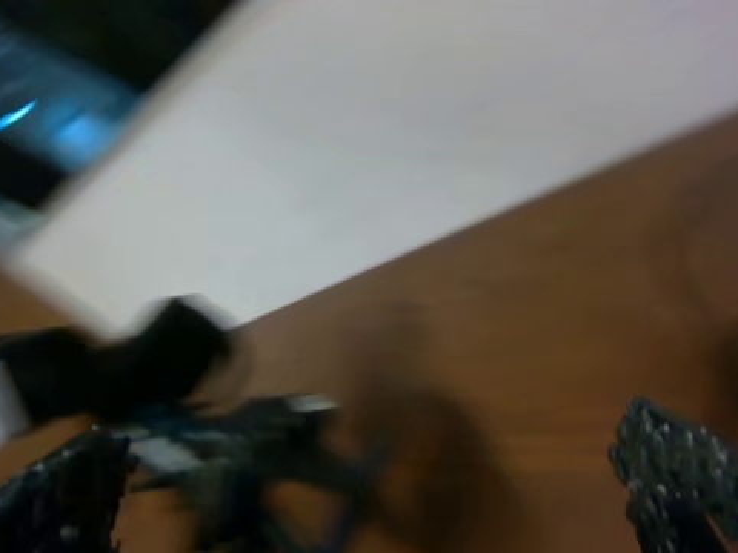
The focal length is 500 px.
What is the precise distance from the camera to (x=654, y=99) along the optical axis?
514 millimetres

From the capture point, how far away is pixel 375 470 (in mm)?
459

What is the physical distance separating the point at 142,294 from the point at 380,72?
0.605 meters

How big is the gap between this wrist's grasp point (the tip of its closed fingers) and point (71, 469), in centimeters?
4.7

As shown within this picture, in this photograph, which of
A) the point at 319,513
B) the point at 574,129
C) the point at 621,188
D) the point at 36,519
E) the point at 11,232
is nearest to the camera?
the point at 36,519

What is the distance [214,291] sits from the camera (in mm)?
857

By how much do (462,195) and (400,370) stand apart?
24.3cm

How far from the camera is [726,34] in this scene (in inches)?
18.36

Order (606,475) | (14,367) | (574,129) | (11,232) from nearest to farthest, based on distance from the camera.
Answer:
(14,367) → (606,475) → (574,129) → (11,232)

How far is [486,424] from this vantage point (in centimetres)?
42.0

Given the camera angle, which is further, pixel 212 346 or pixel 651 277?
pixel 651 277

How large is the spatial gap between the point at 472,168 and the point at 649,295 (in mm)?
266

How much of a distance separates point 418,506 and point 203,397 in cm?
19.5

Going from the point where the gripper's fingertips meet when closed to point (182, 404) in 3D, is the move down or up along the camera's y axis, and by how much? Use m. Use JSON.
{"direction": "down", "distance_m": 0.056}

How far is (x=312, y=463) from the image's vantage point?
302 millimetres

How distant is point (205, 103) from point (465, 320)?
1.342ft

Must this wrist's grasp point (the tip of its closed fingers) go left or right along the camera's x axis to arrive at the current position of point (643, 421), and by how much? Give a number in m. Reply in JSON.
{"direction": "right", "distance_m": 0.052}

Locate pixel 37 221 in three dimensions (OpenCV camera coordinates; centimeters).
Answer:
(-56.1, -9.2, 81.7)

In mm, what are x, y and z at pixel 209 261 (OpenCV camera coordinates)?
(-261, -24, 809)

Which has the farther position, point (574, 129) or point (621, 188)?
point (574, 129)

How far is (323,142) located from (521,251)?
0.272m

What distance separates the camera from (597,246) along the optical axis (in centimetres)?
47.5

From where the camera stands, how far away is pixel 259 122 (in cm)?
61.4

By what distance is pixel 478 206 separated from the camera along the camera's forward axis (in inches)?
25.22

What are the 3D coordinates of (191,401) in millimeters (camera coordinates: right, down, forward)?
(-127, 90, 352)

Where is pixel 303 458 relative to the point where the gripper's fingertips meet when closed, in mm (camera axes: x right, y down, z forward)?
(-36, 77, 209)

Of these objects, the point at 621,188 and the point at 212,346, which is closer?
the point at 212,346
